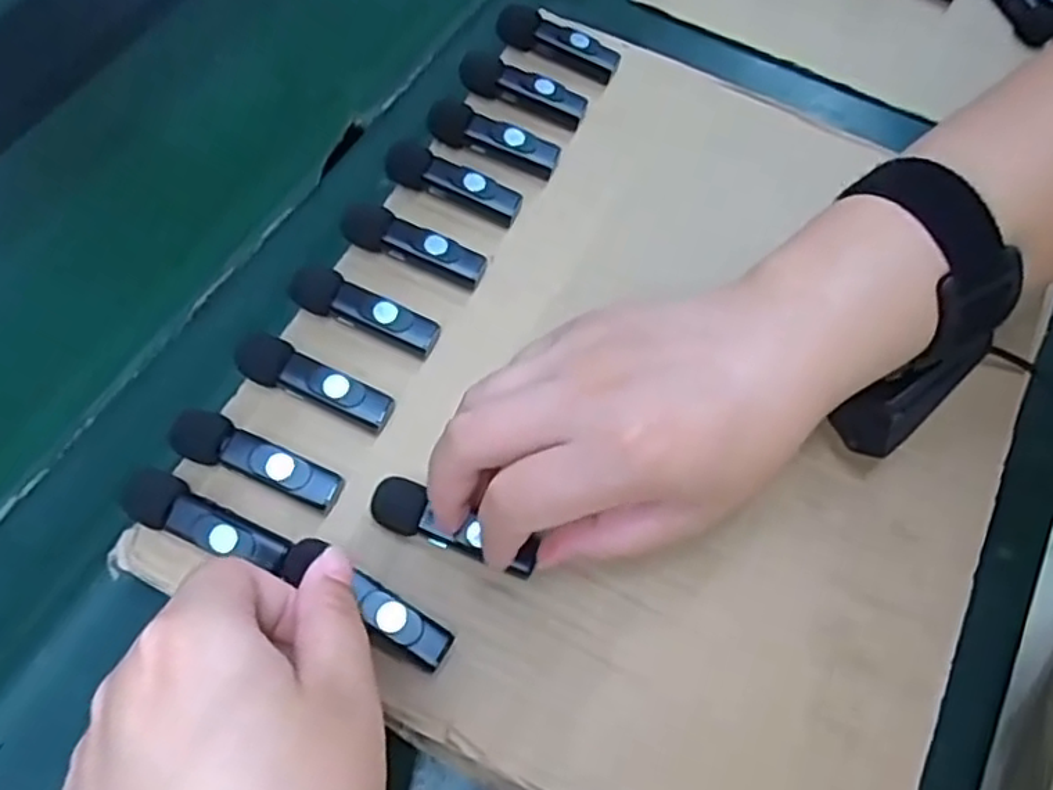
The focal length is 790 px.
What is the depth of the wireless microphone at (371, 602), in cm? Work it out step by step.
Edges: (287, 550), (446, 651)
Real size parallel to the image plane ≈ 6.7 cm
Apparent size = sqrt((446 - 287)^2 + (651 - 550)^2) = 188 px
Depth = focal length * real size / apparent size = 790 * 6.7 / 188 = 28.2 cm
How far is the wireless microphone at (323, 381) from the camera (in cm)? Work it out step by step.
Edges: (238, 346), (387, 420)
Real size parallel to the image plane ≈ 6.7 cm
Apparent size = sqrt((387 - 238)^2 + (420 - 346)^2) = 166 px
Depth = focal length * real size / apparent size = 790 * 6.7 / 166 = 31.9 cm
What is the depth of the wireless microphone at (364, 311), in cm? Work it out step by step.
Edges: (294, 277), (434, 346)
Real size parallel to the image plane ≈ 6.6 cm
Apparent size = sqrt((434 - 294)^2 + (346 - 277)^2) = 156 px
Depth = focal length * real size / apparent size = 790 * 6.6 / 156 = 33.4 cm
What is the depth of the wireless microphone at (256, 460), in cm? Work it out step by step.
Edges: (172, 425), (340, 490)
Real size parallel to the image plane ≈ 6.9 cm
Apparent size = sqrt((340 - 172)^2 + (490 - 425)^2) = 180 px
Depth = focal length * real size / apparent size = 790 * 6.9 / 180 = 30.3 cm
